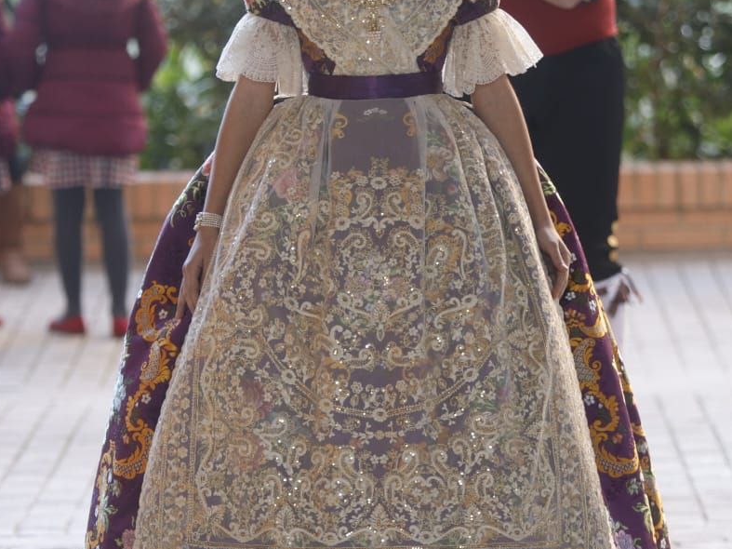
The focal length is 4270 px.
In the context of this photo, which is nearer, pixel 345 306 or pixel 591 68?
pixel 345 306

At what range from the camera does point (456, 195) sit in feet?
23.6

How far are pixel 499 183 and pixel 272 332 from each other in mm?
493

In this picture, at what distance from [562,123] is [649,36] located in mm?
6296

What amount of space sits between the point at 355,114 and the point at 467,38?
0.87 feet

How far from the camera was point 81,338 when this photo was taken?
13514mm

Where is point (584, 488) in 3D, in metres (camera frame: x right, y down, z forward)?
(0.37, 0.36, 7.13)

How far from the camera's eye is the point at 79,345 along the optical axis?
13.3 m

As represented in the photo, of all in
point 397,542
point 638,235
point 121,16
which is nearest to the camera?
point 397,542

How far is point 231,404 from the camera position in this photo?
7.12 meters

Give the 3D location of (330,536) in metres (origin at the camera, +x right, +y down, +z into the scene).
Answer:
(-0.06, 0.43, 7.06)

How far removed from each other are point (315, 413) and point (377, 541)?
0.24m

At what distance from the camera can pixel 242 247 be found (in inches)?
283

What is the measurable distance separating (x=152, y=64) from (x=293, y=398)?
21.5 ft

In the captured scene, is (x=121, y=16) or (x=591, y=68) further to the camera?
(x=121, y=16)

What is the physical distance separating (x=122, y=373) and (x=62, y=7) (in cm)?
582

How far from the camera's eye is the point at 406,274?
281 inches

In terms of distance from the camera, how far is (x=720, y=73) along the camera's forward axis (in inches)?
633

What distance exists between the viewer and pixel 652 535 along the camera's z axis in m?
7.47

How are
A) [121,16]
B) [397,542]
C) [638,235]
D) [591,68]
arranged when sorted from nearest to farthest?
[397,542]
[591,68]
[121,16]
[638,235]

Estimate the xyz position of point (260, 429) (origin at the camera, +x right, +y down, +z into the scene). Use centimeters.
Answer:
(-17, 26, 710)

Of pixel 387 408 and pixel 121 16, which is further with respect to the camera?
pixel 121 16

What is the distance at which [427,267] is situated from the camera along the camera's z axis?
281 inches
